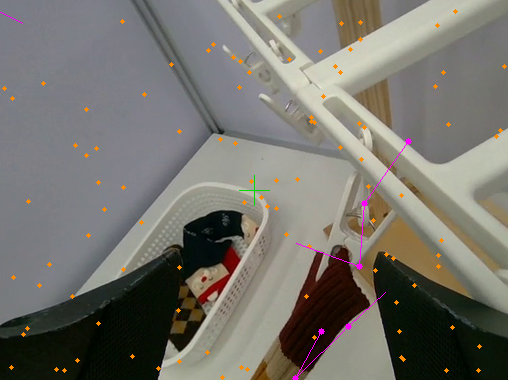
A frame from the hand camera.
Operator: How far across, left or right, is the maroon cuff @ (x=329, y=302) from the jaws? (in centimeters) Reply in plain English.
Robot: The side offset from the fingertips to the maroon cuff @ (x=329, y=302) works out to 2 centimetres to the right.
